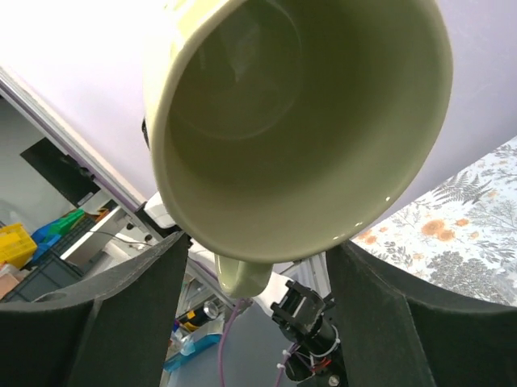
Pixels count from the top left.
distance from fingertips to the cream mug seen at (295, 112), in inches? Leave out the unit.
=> 2.5
